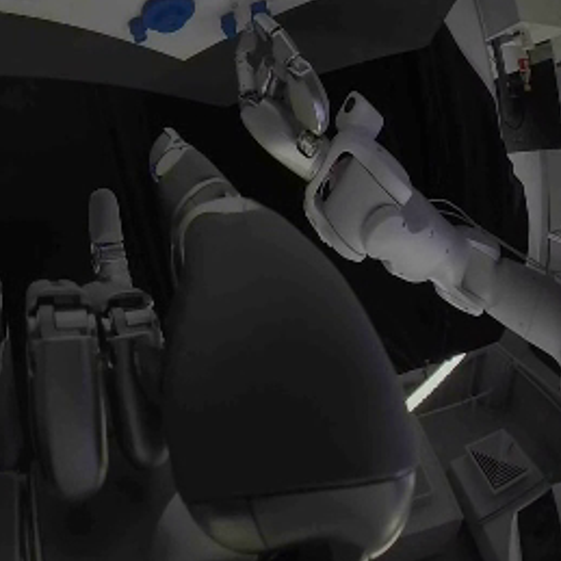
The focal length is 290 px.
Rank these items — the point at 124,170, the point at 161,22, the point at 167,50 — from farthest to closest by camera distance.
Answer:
1. the point at 124,170
2. the point at 167,50
3. the point at 161,22

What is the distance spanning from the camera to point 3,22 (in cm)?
14.0

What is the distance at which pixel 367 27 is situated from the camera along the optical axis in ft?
1.552

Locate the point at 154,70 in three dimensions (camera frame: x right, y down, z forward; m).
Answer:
(-0.202, -0.298, 0.421)

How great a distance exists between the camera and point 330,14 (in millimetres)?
396

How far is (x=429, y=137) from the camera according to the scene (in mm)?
1198

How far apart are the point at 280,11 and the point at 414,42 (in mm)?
421

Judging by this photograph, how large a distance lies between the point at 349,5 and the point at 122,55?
354 mm

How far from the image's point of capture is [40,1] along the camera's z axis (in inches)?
5.75

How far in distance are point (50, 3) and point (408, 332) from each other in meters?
1.579

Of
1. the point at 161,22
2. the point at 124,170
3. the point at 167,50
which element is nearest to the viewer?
the point at 161,22

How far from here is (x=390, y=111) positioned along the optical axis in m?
1.126

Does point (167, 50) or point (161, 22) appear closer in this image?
point (161, 22)

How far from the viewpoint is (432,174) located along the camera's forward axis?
1.234 metres

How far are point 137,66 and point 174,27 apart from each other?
165 millimetres

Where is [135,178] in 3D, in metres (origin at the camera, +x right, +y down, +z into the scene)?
(-0.434, -0.253, 0.787)

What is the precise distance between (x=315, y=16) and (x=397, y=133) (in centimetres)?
89.2

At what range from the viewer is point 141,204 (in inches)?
32.44

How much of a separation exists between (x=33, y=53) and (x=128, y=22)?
12.4 centimetres

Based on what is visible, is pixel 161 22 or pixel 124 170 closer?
pixel 161 22

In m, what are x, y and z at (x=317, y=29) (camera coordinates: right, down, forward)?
(0.089, -0.343, 0.447)

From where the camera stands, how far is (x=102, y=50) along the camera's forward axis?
287 mm
